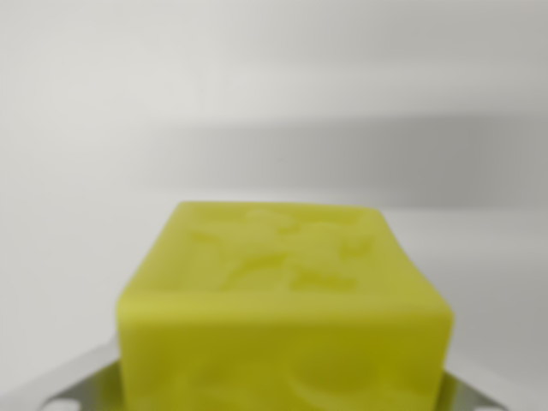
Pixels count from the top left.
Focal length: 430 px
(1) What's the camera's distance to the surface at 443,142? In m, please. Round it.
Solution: 0.27 meters from the camera.
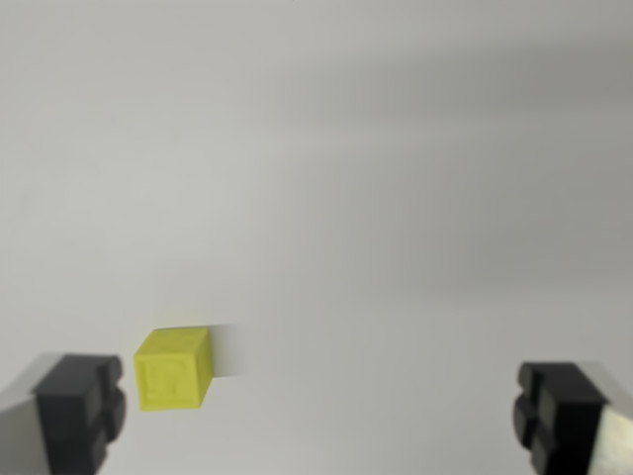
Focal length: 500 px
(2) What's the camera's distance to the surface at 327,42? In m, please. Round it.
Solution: 0.43 meters from the camera.
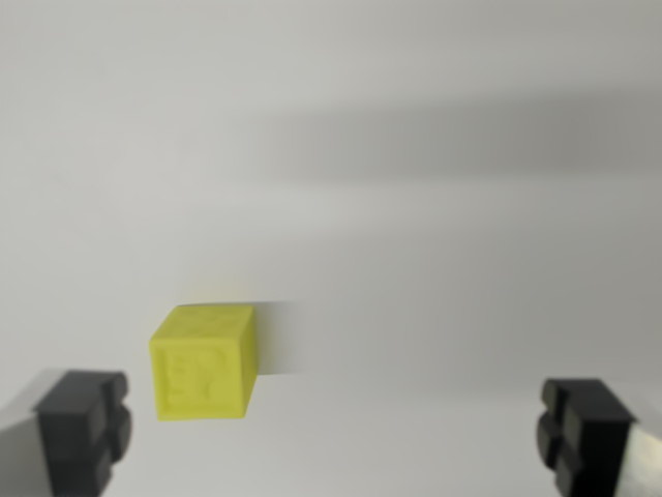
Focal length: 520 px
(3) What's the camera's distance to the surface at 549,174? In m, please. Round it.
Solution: 0.34 meters from the camera.
